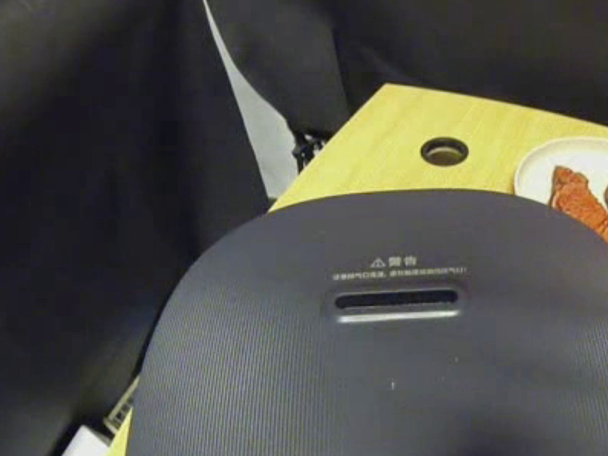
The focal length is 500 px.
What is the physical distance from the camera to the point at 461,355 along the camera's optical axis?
0.550 feet

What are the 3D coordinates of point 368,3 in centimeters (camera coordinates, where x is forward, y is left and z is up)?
(72.2, -7.6, 42.1)

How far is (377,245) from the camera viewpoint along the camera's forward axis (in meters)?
0.211

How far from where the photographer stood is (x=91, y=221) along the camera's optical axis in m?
0.807

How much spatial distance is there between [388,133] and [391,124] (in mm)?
24

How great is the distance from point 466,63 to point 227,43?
1.641 feet

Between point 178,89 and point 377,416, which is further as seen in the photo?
point 178,89

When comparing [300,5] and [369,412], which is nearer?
[369,412]

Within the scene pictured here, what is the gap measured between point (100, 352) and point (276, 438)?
0.848 m

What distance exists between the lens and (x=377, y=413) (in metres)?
0.160

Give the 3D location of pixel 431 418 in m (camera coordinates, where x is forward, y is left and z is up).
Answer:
(0.154, -0.043, -0.075)

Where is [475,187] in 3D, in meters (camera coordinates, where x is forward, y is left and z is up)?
(0.482, -0.172, 0.052)

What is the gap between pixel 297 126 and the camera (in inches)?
43.96

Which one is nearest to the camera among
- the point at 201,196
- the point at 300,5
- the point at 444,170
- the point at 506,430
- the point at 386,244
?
the point at 506,430

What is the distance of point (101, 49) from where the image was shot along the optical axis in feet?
2.292

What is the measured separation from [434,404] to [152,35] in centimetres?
84.3

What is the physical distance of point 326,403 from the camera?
0.167 metres

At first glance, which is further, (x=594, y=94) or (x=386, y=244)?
(x=594, y=94)

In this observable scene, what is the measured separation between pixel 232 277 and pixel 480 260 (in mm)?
108

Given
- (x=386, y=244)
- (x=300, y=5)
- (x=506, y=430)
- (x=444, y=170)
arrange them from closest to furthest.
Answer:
1. (x=506, y=430)
2. (x=386, y=244)
3. (x=444, y=170)
4. (x=300, y=5)

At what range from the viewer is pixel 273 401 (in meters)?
0.172

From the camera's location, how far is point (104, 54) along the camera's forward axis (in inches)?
27.85

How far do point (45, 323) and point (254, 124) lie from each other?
680 mm
